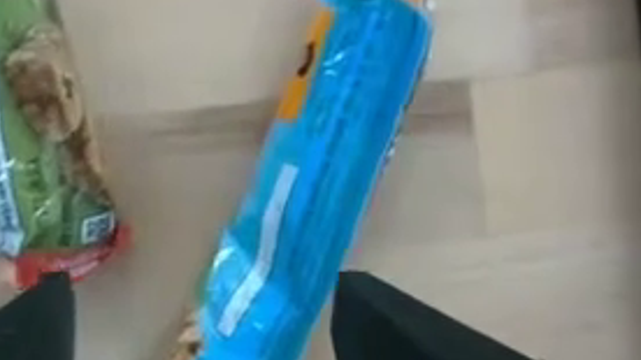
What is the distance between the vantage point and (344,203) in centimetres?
18.5

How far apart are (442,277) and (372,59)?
6.3 centimetres

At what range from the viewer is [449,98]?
0.214 metres

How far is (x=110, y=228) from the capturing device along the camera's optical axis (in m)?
0.184

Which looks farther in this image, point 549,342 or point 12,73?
point 549,342

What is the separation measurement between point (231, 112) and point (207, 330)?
0.191 feet

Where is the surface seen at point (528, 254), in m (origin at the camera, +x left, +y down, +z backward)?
(-0.053, 0.020, -0.217)

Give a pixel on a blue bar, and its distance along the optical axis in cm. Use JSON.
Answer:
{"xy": [305, 224], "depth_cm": 18.3}

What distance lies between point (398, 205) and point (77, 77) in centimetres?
9.2

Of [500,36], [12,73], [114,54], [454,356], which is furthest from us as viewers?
[500,36]

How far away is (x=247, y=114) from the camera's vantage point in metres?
0.203

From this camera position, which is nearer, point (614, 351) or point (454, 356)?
point (454, 356)

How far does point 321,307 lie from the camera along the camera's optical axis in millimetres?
202

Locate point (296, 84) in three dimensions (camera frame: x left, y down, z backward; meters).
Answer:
(0.007, -0.023, -0.190)

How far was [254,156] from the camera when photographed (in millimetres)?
203

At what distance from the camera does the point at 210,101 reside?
0.659 ft

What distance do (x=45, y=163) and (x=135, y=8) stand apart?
5.3 cm

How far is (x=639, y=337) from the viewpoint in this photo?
0.222 meters
